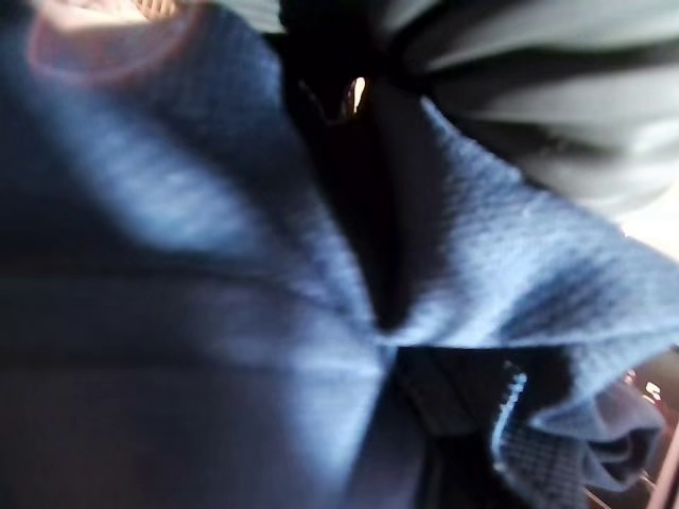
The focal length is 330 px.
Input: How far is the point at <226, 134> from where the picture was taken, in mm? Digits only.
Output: 71
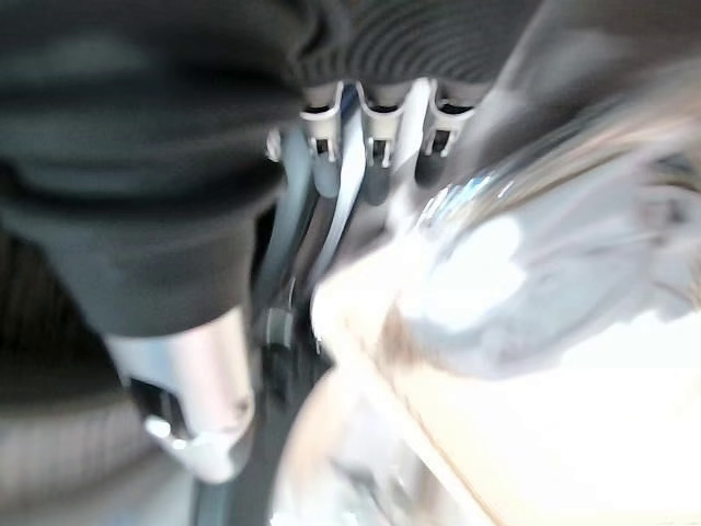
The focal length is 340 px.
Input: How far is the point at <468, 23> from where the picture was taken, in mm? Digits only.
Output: 62
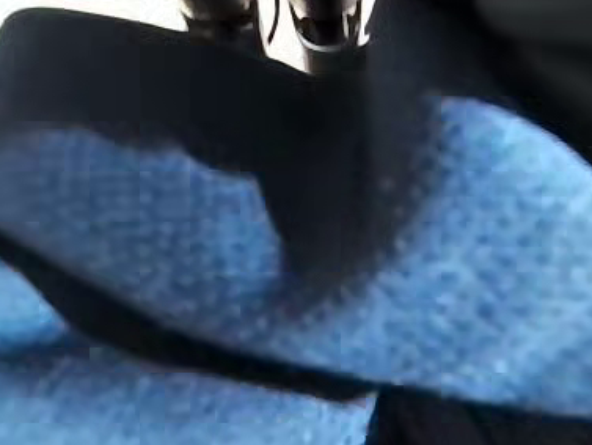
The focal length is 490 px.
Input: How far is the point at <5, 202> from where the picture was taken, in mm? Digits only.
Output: 69
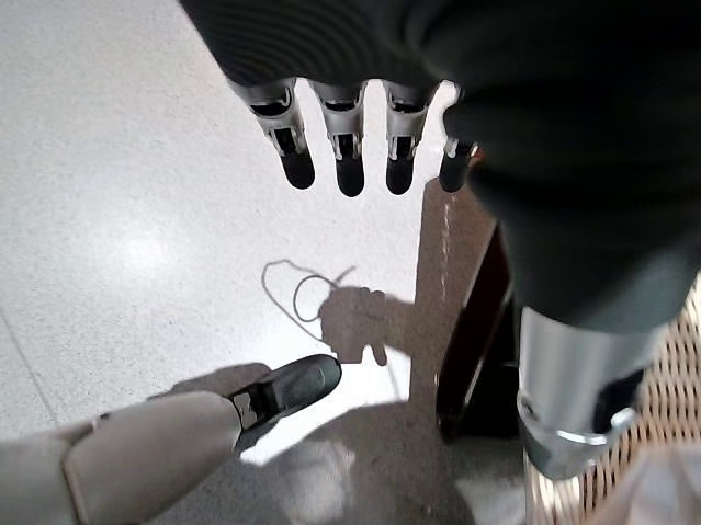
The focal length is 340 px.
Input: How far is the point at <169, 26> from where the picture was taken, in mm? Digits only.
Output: 661
